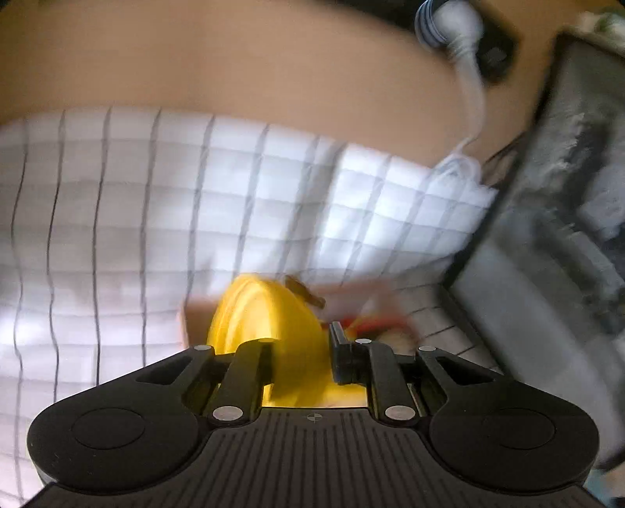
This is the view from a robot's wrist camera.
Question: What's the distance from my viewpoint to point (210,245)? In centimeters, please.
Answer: 26.0

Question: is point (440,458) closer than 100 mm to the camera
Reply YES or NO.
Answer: YES

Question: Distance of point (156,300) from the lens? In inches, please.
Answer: 9.4

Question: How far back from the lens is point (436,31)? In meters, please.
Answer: 0.188

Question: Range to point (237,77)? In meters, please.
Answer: 0.204

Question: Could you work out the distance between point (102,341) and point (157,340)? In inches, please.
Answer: 2.1

